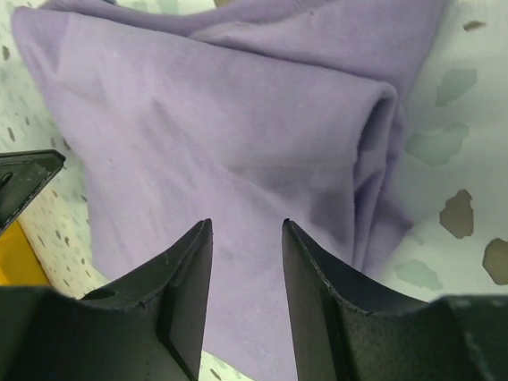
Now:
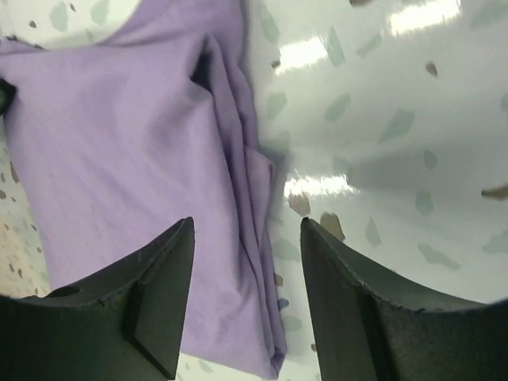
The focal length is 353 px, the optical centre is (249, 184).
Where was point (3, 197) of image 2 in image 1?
hidden
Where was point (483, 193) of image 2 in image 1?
out of view
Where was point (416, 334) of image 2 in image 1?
on the gripper
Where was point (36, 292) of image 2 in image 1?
[82, 262]
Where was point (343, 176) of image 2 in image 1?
out of view
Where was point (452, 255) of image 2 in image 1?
out of view
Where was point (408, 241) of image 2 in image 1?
out of view
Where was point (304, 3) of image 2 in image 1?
out of view
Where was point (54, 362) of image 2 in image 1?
on the gripper
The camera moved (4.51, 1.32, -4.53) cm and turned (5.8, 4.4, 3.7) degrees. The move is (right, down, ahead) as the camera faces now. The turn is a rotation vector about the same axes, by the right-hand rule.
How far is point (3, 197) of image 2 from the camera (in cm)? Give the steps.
Same point in image 1: hidden, so can't triangulate
Depth by eye ≈ 39.1 cm
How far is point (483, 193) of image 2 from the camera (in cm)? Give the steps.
Same point in image 1: out of view, so can't triangulate
Depth by eye ≈ 13.7 cm
